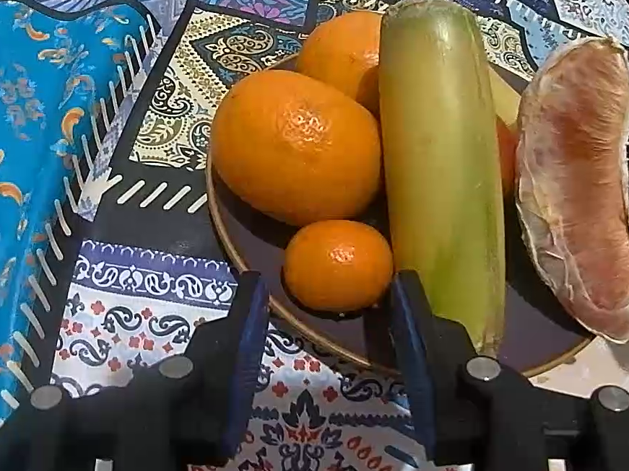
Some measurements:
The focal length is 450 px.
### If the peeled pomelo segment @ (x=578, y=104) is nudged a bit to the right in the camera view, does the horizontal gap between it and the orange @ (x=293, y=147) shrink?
No.

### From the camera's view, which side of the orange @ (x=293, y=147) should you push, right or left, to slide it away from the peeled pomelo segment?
Right.

